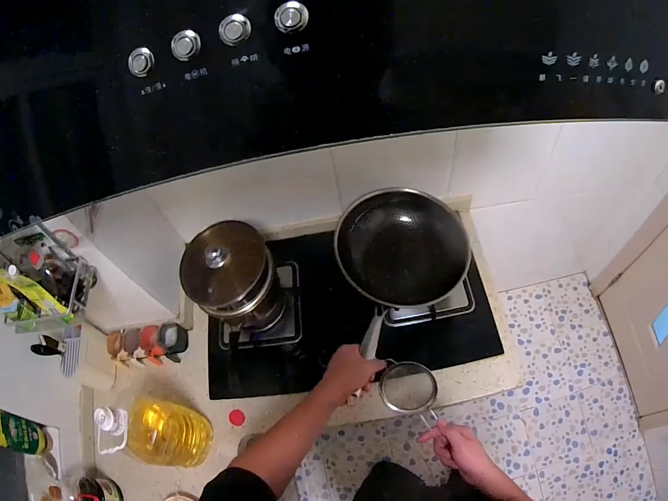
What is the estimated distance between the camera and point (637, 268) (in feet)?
3.940

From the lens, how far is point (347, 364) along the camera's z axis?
1.970ft

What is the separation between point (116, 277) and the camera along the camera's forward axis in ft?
2.603

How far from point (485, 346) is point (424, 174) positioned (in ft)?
1.568

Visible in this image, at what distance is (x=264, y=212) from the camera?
39.72 inches

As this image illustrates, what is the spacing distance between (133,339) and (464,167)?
1.068m

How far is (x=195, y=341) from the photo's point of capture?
982mm

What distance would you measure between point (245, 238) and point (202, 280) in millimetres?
134

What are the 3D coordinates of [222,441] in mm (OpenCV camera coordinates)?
(-304, 477, 809)

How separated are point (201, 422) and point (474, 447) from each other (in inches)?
25.58

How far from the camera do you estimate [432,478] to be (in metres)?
1.287

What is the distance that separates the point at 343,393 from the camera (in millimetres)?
569

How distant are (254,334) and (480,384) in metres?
0.566

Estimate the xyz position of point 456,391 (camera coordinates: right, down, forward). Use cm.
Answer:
(28.2, 34.4, 80.2)

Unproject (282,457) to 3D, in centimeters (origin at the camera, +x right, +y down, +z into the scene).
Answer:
(-8.2, 27.9, 44.0)

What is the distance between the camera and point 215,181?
0.977m

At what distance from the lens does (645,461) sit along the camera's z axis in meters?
1.046
